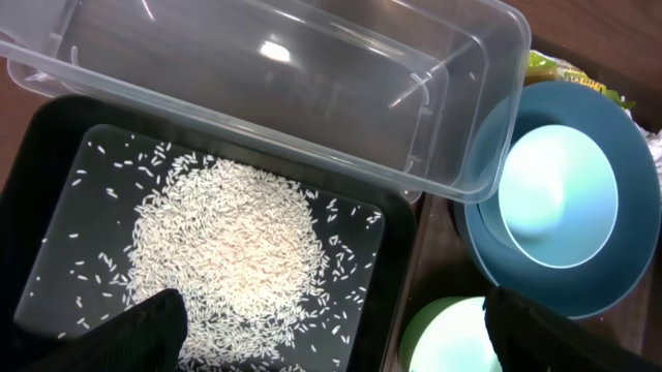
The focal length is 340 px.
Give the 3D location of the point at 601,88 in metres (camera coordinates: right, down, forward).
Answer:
(0.278, -0.103, 0.345)

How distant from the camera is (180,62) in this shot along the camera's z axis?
0.875 ft

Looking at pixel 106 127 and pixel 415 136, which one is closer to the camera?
pixel 106 127

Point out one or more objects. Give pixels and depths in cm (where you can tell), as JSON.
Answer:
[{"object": "black tray", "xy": [26, 208], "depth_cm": 22.8}, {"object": "clear plastic tub", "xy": [311, 93]}]

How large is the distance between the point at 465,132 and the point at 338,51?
0.430 ft

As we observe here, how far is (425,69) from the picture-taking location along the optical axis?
1.002 feet

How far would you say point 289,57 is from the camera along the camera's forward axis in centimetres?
28.5

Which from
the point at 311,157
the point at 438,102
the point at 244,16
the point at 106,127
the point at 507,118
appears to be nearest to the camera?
the point at 311,157

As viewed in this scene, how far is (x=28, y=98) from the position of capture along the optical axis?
0.242 metres

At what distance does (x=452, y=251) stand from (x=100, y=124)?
309mm

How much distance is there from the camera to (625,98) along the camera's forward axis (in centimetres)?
36.3

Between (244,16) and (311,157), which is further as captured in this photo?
(244,16)

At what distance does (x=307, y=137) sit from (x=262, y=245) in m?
0.096

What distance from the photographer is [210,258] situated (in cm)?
26.0

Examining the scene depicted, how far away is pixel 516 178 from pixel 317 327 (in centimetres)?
23.2

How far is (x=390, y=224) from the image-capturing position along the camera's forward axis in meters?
0.293

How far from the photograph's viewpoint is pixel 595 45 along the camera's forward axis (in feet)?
1.193

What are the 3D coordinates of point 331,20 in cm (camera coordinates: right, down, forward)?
(-0.2, -14.4, 28.9)
